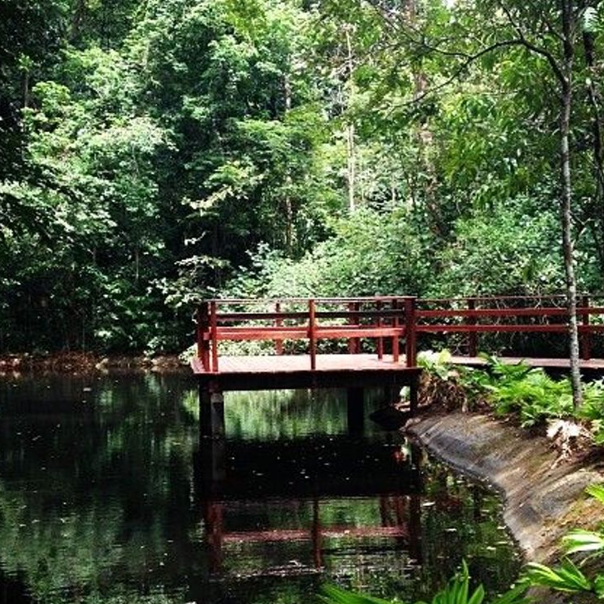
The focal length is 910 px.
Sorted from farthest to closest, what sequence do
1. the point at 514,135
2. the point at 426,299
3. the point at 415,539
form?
the point at 426,299 → the point at 514,135 → the point at 415,539

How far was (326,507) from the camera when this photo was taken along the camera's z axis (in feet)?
28.7

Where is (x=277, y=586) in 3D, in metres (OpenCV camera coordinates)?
(-0.17, 1.99, 6.28)

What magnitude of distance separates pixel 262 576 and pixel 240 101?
20057 millimetres

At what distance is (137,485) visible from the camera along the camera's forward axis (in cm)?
993

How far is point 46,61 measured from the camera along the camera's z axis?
2513cm

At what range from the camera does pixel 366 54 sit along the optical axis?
409 inches

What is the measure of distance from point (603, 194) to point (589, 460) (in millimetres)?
2386

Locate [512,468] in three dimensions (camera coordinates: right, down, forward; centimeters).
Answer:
(205, 163, 891)

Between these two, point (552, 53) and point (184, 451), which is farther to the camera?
point (184, 451)

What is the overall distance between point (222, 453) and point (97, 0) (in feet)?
73.6

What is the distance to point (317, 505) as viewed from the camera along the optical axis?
8.83 metres

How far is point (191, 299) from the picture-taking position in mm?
24462

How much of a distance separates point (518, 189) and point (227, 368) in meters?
4.85

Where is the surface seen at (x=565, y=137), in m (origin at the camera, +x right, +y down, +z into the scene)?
(2.26, -1.41, 7.92)

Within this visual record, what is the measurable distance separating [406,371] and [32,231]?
7.34 m

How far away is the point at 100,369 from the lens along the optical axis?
24386 millimetres

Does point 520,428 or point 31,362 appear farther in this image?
point 31,362

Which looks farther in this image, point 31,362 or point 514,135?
point 31,362

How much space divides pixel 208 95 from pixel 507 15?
55.5ft

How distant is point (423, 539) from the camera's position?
7.41 m

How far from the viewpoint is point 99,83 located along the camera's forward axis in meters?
25.5

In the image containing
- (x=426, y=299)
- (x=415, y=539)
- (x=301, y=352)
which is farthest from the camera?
(x=301, y=352)
